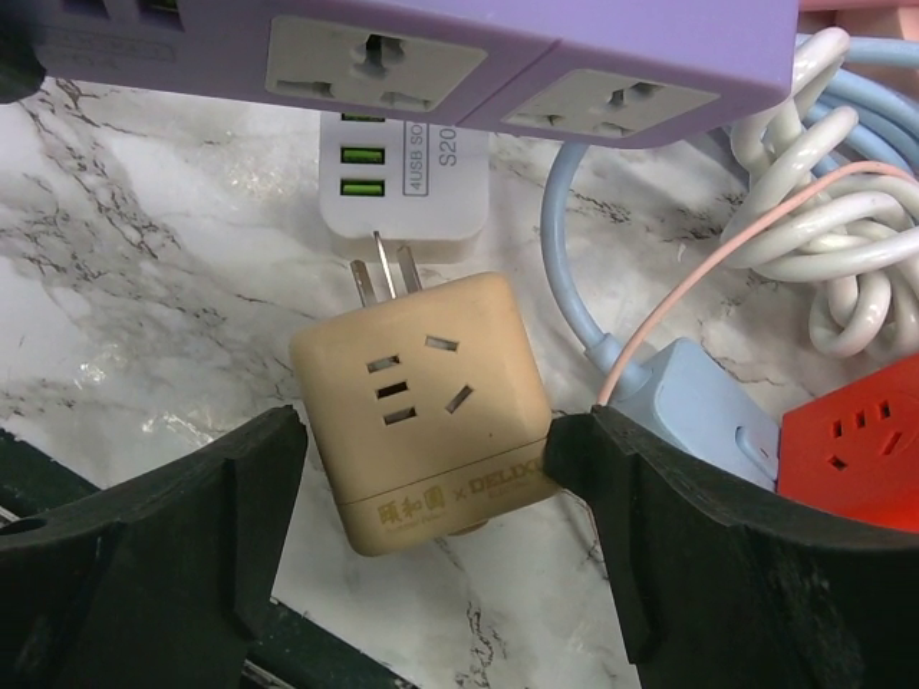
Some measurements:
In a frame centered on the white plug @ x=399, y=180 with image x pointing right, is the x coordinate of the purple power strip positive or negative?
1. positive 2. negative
1
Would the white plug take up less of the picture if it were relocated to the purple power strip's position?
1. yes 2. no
2
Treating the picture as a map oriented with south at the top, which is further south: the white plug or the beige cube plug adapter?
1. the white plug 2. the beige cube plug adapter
1
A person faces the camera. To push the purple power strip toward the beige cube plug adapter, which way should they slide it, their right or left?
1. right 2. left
1
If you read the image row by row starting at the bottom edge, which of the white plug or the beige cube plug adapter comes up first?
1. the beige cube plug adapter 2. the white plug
1
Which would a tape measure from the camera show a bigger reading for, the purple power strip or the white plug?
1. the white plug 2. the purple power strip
1
